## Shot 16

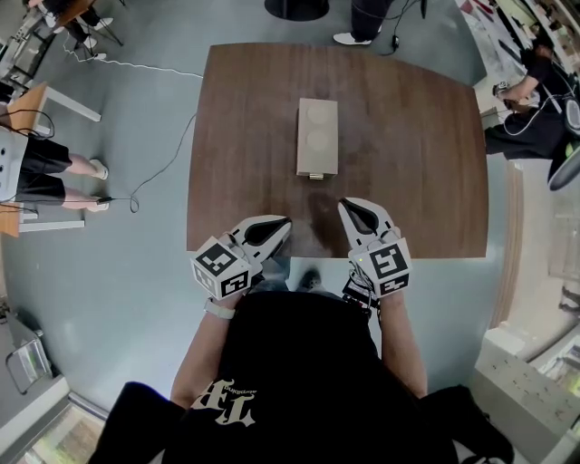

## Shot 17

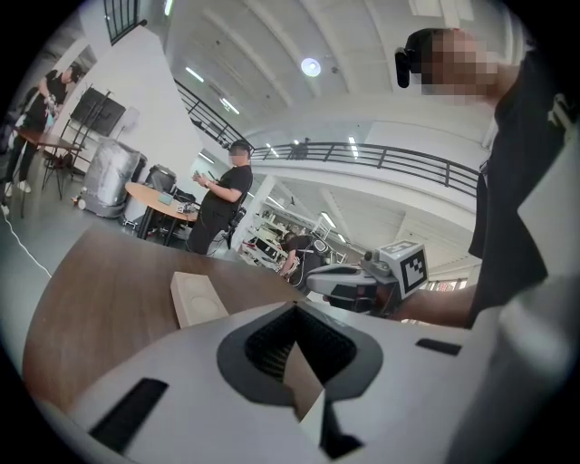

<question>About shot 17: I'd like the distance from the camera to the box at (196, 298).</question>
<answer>Around 0.31 m.</answer>
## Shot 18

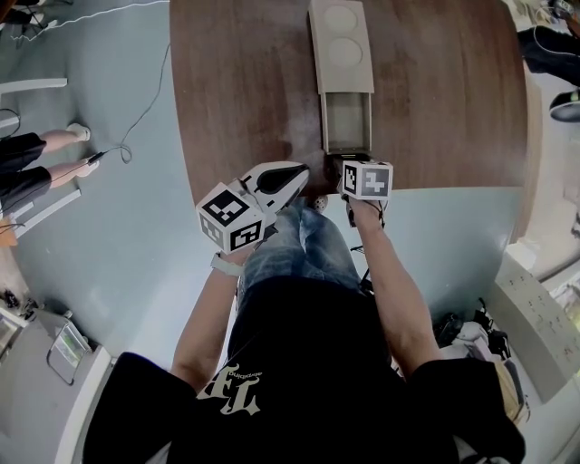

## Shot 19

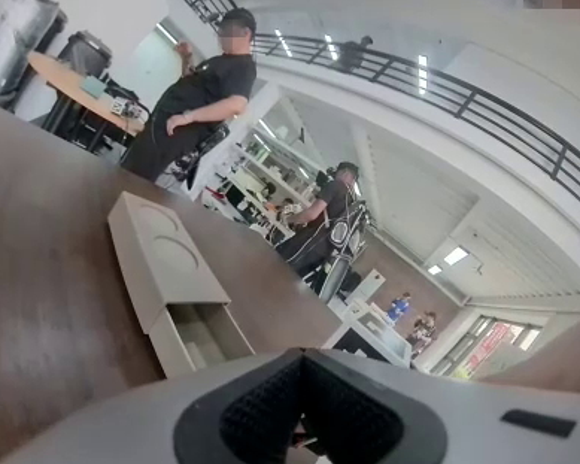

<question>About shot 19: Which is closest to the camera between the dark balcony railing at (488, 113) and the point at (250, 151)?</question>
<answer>The dark balcony railing at (488, 113).</answer>
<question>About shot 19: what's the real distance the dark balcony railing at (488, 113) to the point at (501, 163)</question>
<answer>Around 0.91 m.</answer>
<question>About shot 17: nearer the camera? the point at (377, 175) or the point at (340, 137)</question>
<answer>The point at (377, 175).</answer>
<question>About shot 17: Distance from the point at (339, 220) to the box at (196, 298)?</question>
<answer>Around 4.59 m.</answer>
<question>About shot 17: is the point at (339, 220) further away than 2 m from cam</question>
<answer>Yep.</answer>
